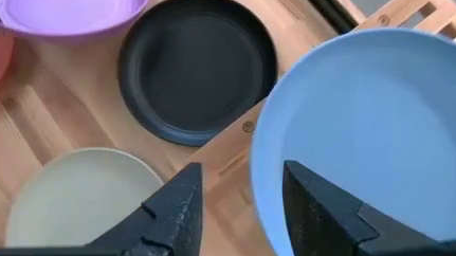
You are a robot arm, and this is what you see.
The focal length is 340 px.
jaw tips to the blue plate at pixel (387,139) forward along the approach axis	14 centimetres.
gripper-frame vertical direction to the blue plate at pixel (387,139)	Down.
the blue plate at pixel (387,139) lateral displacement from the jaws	12 centimetres to the right.
